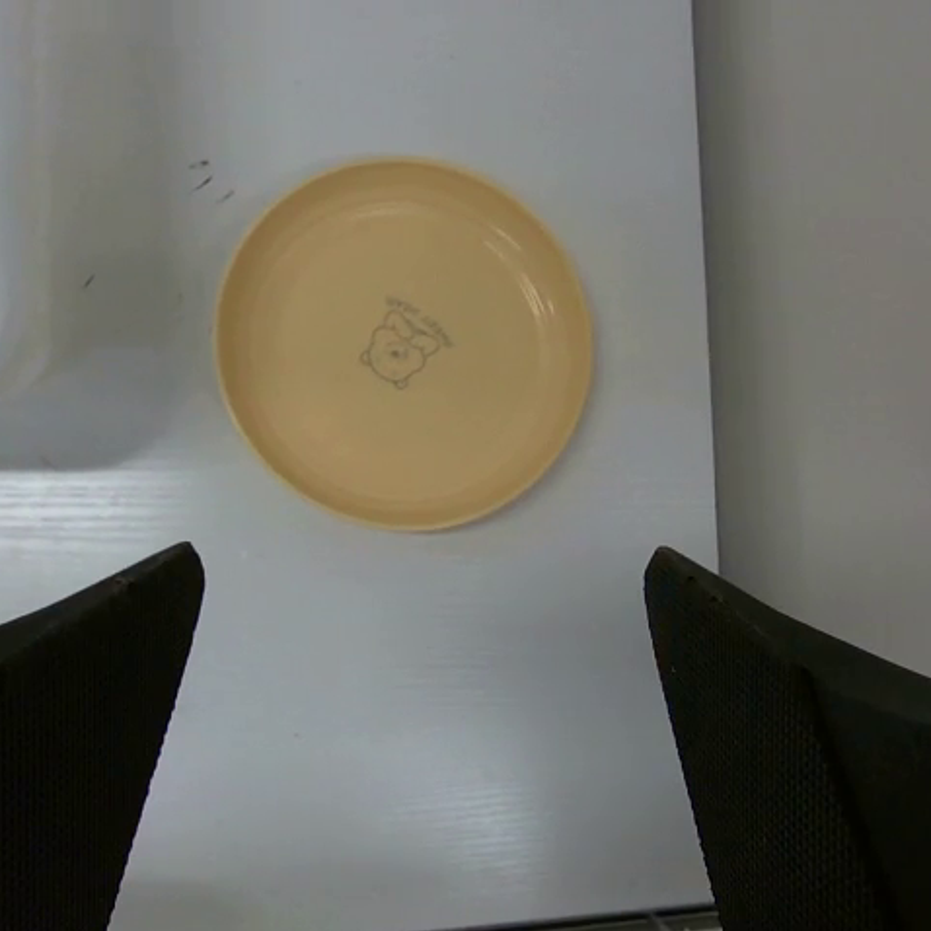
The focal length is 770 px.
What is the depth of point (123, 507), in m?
0.39
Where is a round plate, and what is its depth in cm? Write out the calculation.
Location: (406, 339)
Edge pixels: (234, 258), (574, 428)
Apparent span = √((574 - 234)² + (428 - 258)²) = 380 px
Actual span ≈ 20.2 cm
Depth = focal length × actual span / apparent span = 770 × 20.2 / 380 = 40.9 cm
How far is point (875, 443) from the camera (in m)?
0.39
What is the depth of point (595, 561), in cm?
43.0
